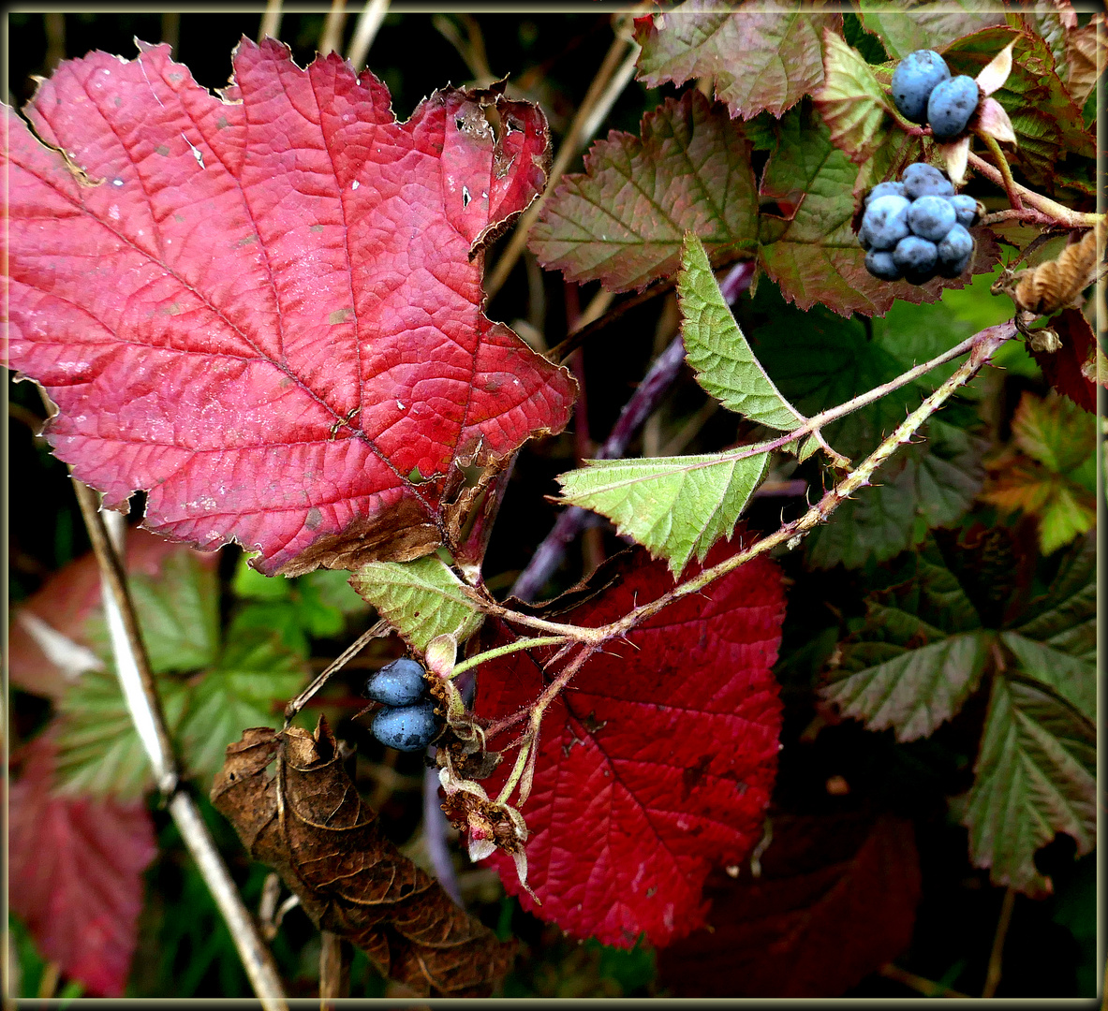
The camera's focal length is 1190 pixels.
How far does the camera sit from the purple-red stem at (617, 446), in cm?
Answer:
17.5
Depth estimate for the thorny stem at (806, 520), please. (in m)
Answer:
0.137
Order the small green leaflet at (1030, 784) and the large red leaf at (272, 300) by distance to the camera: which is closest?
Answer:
large red leaf
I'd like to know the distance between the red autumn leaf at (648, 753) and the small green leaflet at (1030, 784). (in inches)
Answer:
2.5
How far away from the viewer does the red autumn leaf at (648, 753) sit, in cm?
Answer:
16.1
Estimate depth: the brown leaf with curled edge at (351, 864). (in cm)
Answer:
15.6
